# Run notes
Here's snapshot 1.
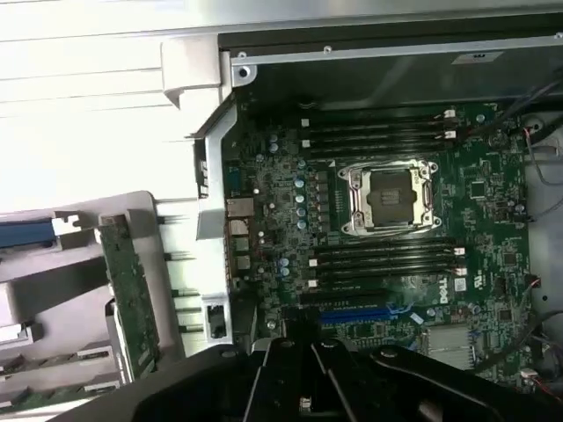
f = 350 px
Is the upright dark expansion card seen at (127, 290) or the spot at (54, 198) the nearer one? the upright dark expansion card seen at (127, 290)
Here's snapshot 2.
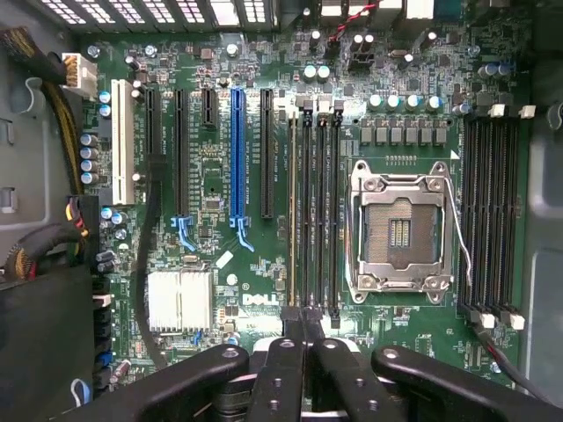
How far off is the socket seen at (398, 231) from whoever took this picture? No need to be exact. roughly 250 millimetres
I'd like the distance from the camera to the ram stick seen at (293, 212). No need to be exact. roughly 251 millimetres
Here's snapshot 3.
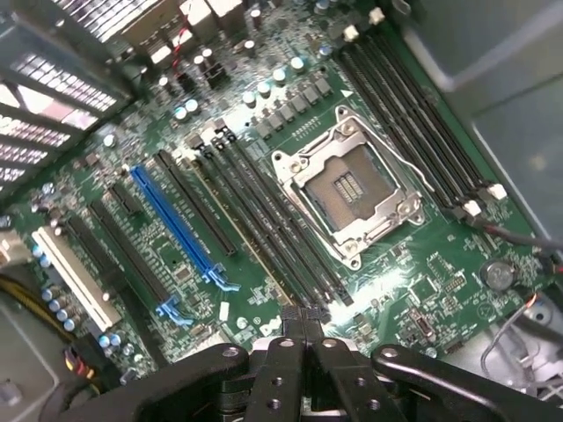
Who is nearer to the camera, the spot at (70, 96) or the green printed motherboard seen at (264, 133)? the spot at (70, 96)
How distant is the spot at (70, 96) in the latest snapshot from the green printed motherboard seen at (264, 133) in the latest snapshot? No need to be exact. roughly 121 millimetres
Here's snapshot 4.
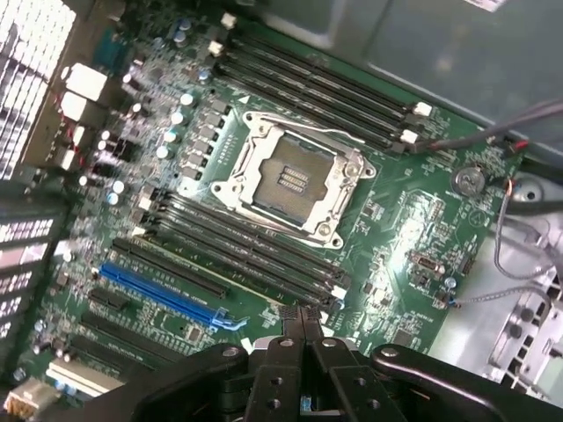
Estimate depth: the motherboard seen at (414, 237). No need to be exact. roughly 251 millimetres
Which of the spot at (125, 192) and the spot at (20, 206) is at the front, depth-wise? the spot at (20, 206)
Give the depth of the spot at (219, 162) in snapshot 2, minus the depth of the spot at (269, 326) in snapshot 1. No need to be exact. -107 millimetres
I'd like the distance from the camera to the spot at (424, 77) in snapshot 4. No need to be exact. roughly 225 millimetres
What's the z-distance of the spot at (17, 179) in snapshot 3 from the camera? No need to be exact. roughly 246 millimetres
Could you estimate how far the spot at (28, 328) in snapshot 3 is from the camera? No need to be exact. roughly 241 millimetres
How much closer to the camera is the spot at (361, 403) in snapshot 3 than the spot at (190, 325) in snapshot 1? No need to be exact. 298 millimetres
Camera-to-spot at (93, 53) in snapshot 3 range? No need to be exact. roughly 212 millimetres
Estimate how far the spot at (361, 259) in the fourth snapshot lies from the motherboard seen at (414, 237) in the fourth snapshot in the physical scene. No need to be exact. roughly 42 millimetres
